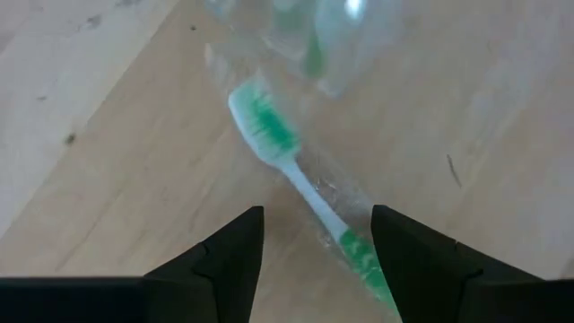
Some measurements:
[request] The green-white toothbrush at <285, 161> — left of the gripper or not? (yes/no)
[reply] yes
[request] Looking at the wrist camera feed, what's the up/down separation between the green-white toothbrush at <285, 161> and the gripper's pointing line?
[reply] up by 1.7 cm
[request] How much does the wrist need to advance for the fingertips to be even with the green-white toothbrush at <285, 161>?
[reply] 1.2 cm
